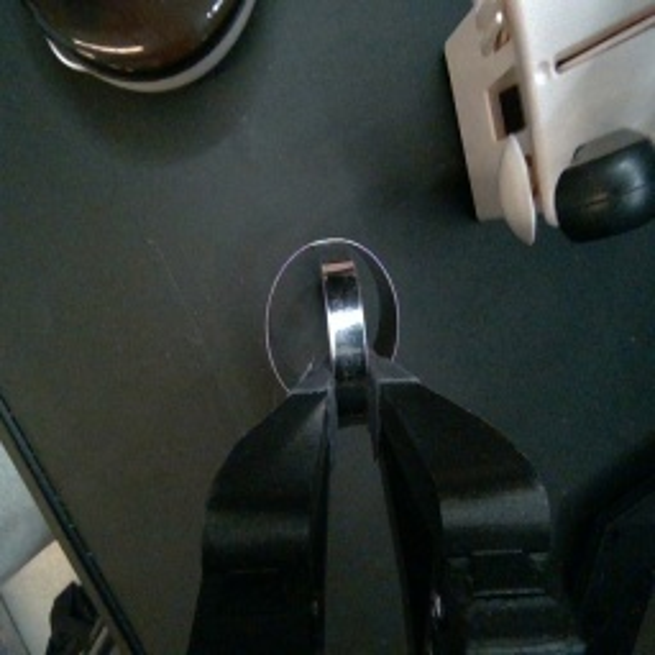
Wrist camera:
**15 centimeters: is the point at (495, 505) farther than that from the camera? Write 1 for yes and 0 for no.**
0

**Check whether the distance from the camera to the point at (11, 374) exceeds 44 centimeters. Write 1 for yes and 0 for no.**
0

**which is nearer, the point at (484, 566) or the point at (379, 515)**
The point at (484, 566)

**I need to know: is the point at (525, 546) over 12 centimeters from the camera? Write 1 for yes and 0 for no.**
0

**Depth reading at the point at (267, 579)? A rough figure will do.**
7 centimeters

